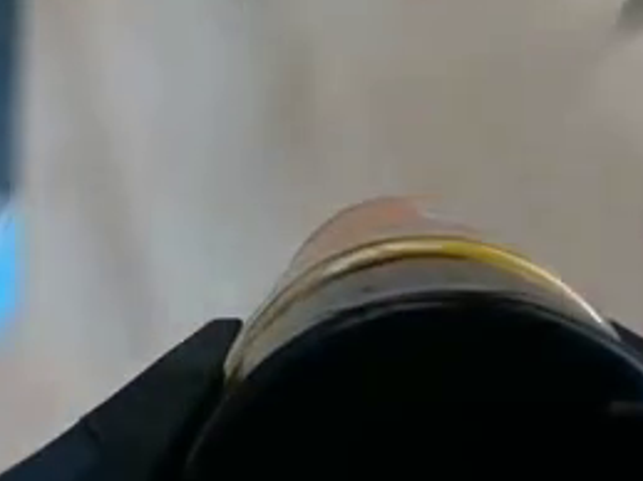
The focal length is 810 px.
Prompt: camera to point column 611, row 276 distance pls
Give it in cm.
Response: Point column 611, row 276 sits about 32.3 cm away.

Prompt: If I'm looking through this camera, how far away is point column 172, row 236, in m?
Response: 0.333 m.

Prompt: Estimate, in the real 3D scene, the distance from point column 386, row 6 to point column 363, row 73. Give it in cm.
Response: That's roughly 3.6 cm.

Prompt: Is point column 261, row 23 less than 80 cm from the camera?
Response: yes

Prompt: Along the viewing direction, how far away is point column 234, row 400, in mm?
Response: Somewhere near 75 mm.

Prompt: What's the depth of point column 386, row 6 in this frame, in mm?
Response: Roughly 362 mm.

